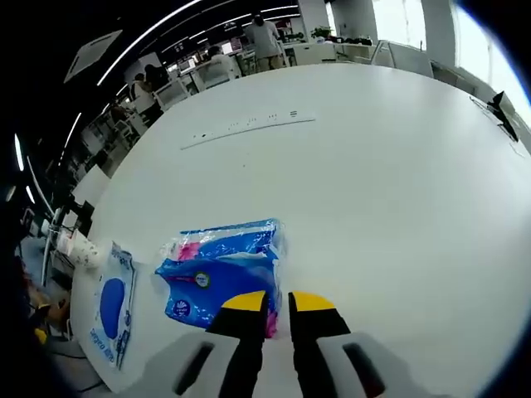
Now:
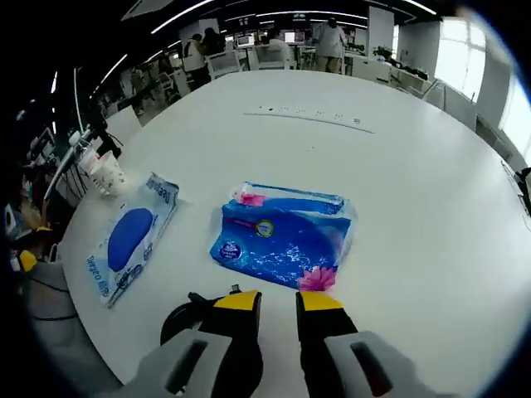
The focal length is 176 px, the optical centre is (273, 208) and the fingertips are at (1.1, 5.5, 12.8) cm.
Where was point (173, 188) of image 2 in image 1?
[127, 256]
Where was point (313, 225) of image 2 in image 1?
[241, 268]
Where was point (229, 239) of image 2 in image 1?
[177, 296]
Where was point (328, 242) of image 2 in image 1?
[264, 281]
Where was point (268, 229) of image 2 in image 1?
[205, 280]
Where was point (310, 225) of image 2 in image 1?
[239, 269]
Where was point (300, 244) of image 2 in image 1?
[237, 288]
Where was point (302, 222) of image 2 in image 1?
[231, 267]
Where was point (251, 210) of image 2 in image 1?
[184, 265]
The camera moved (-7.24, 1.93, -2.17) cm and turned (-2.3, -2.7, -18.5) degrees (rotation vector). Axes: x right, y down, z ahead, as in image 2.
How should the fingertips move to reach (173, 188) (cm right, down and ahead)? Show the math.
Match in image 1: (127, 256)
Lens distortion: too large to triangulate
Depth ≈ 21.1 cm
Right of the camera ≈ -13.7 cm
Down from the camera ≈ -2.7 cm
Offset = (right, down, depth) - fingertips = (-13.7, -2.7, 21.1) - (1.1, 5.5, 12.8) = (-14.8, -8.2, 8.3) cm
Between the fingers? no
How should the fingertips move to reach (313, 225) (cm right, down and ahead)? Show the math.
Match in image 1: (241, 268)
Lens distortion: small
Corrected for the turn = (241, 268) rotated by (2.3, 2.7, 18.5) degrees = (234, 248)
Disparity in x = 234 - 313 = -79 px
Pixels from centre = 234 - 273 = -39 px
Depth = (focal length × move right - pixels from centre × move ahead) / disparity = (176 × (-7.24) - (-39) × (-2.17)) / (-79) = (-1274.24 - 84.63) / (-79) = -1358.87 / (-79) = 17.2 cm
Right of the camera = (x - centre x) × depth / focal length = (313 - 273) × 17.2 / 176 = 3.9 cm
Down from the camera = (y - centre y) × depth / focal length = (225 - 208) × 17.2 / 176 = 1.7 cm
Offset = (right, down, depth) - fingertips = (3.9, 1.7, 17.2) - (1.1, 5.5, 12.8) = (2.8, -3.8, 4.4) cm
Between the fingers? no
